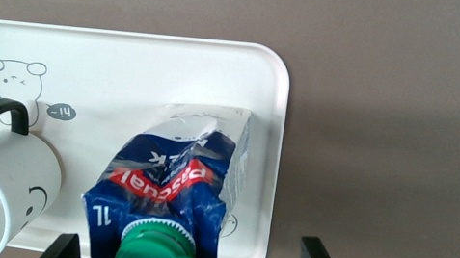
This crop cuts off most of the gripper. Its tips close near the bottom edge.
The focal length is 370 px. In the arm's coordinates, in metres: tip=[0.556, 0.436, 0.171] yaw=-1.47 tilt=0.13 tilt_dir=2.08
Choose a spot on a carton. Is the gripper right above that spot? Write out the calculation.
Carton: pixel (173, 177)
Spot straight below the gripper: (193, 245)
Offset right in the image ~ -0.014 m
Offset up in the image ~ 0.023 m
Image right, in the arm's axes = (cos(yaw), sin(yaw)) = (cos(-1.47), sin(-1.47)) = (0.101, -0.995)
Image up, in the arm's axes = (-sin(yaw), cos(yaw)) = (0.995, 0.101)
Move = offset right * image right + offset up * image up = -0.014 * (0.101, -0.995) + 0.023 * (0.995, 0.101) = (0.021, 0.016) m
Target = tip + move = (0.556, 0.436) + (0.021, 0.016) = (0.577, 0.452) m
Distance to move = sqrt(0.021**2 + 0.016**2) = 0.026 m
Lined up (within 0.02 m)? 0.026 >= 0.02, so no
